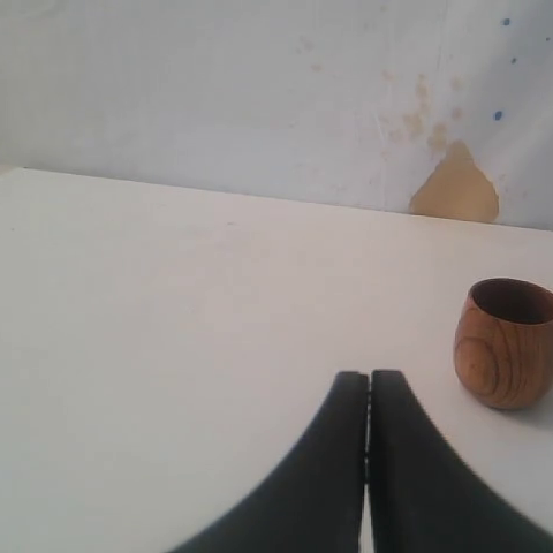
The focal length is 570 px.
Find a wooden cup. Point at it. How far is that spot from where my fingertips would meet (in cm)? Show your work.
Where the fingertips would meet: pixel (368, 402), depth ≈ 12.0 cm
Wooden cup: pixel (531, 311), depth ≈ 42.4 cm
Forward = object depth - fingertip depth = 42.4 - 12.0 = 30.4 cm
Right of the fingertips ≈ 12.6 cm
Down from the fingertips ≈ 1.3 cm
Distance = sqrt(forward^2 + right^2 + down^2) = sqrt(30.4^2 + 12.6^2 + 1.3^2) = 32.9 cm
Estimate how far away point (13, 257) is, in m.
0.579
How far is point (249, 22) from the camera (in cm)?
70.6
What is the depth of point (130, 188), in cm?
78.9
